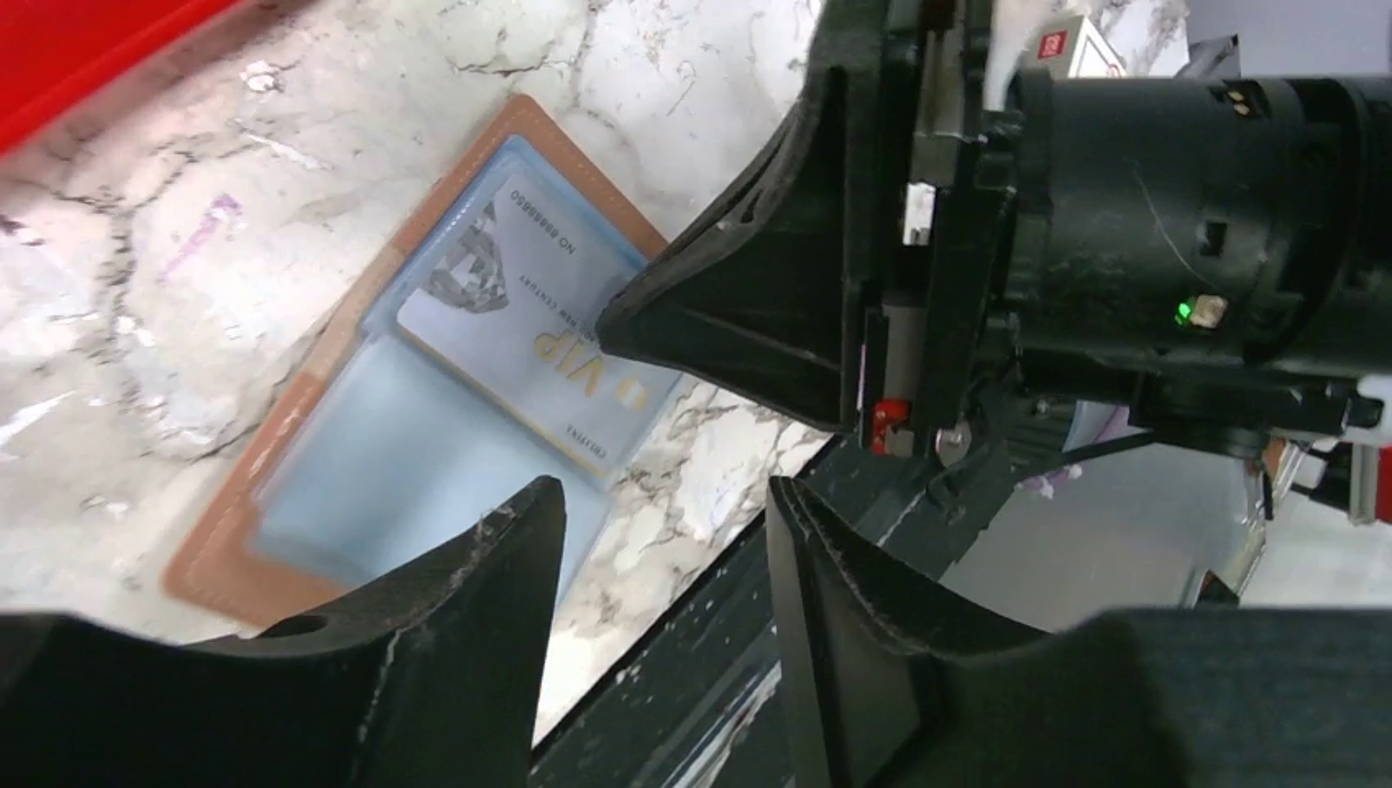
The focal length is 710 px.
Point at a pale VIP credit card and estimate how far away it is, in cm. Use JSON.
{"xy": [524, 278], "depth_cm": 21.3}
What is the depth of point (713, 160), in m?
0.26
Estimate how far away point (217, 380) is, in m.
0.18
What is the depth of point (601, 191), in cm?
22.9
